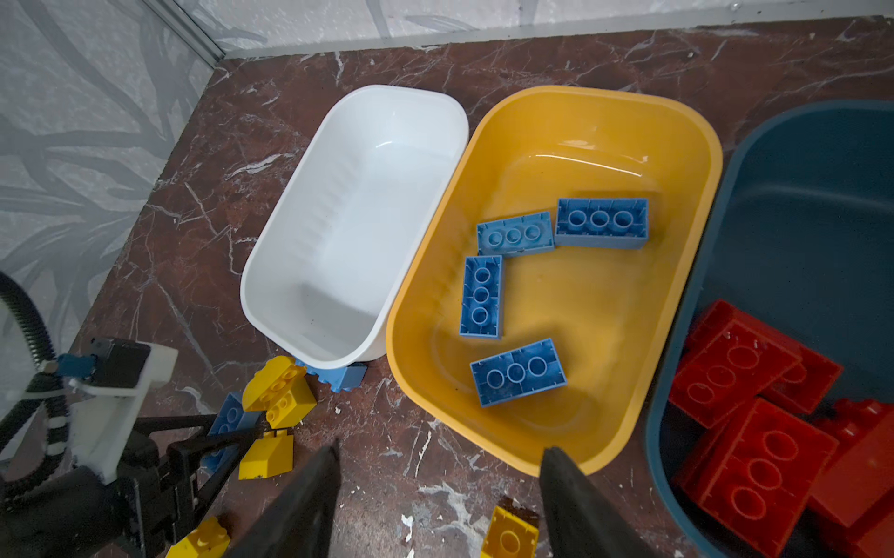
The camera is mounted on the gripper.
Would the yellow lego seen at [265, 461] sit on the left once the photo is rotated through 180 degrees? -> No.
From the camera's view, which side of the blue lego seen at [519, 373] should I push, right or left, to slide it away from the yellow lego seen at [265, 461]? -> Left.
